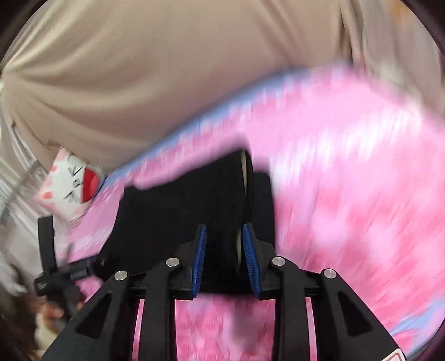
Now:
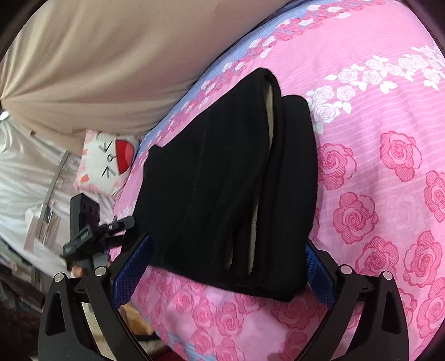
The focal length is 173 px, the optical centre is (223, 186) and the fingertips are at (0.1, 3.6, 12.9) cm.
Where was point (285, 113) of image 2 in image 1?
[253, 182]
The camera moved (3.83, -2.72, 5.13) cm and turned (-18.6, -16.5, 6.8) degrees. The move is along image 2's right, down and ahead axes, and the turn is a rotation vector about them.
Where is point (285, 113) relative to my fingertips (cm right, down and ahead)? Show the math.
Same point in image 1: (253, 182)
Lens distortion: too large to triangulate
Depth ≈ 13.0 cm
Right of the camera ≈ 5.2 cm
Down from the camera ≈ -6.1 cm
From the fingertips = (right, down, depth) − fingertips = (5.2, -6.1, 13.0) − (0.1, 3.6, 12.9) = (5.1, -9.7, 0.1) cm
Between the fingers? no
